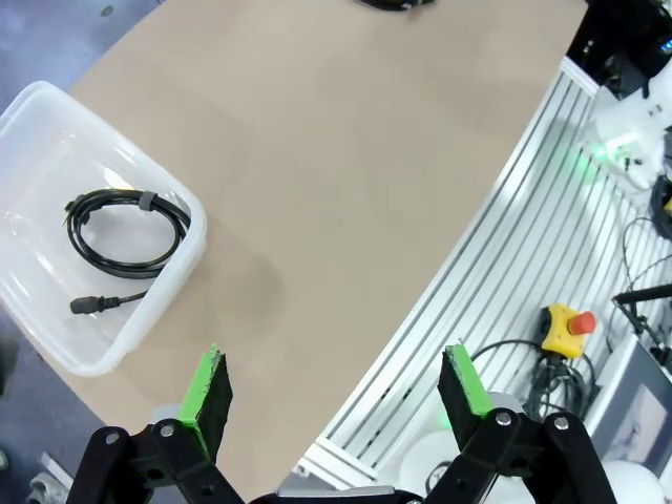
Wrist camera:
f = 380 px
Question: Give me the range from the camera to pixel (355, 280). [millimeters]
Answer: 445

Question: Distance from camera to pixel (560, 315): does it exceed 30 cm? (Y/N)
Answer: Y.

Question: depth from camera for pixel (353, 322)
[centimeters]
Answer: 43.6

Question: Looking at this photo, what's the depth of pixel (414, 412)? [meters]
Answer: 0.571

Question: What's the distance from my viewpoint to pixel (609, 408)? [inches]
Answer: 21.1

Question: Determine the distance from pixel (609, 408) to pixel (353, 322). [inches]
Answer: 21.1

